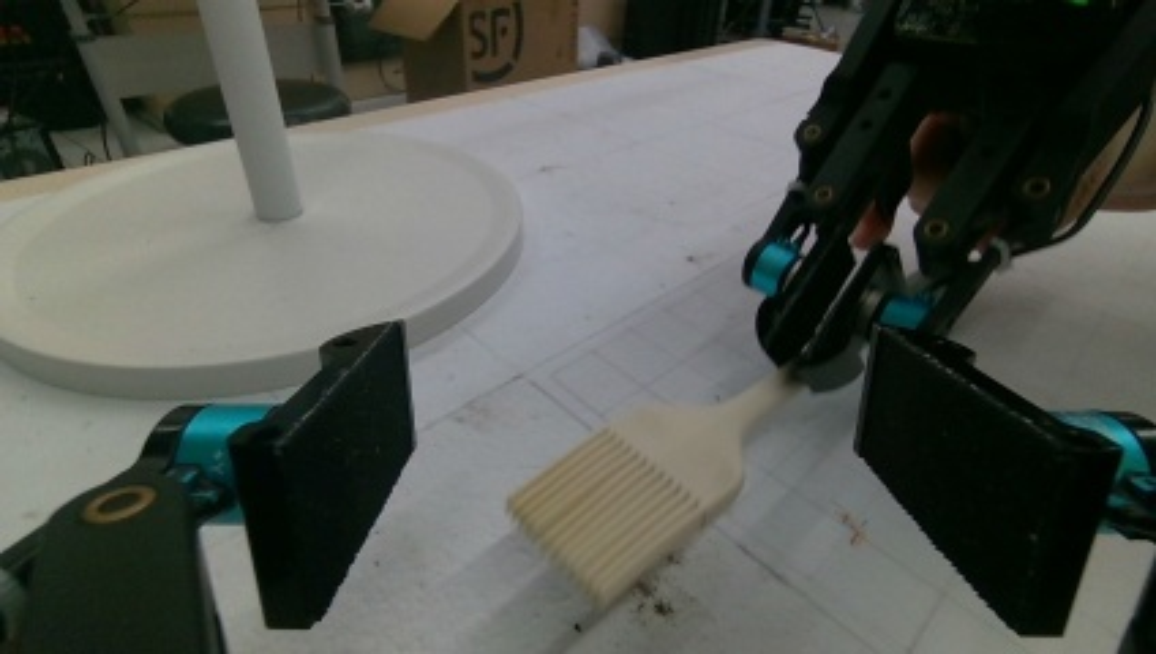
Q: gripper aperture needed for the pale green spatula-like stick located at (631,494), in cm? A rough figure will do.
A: 3 cm
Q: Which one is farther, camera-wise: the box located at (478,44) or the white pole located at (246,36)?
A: The box
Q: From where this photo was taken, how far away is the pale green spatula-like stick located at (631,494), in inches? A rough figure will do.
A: 5 in
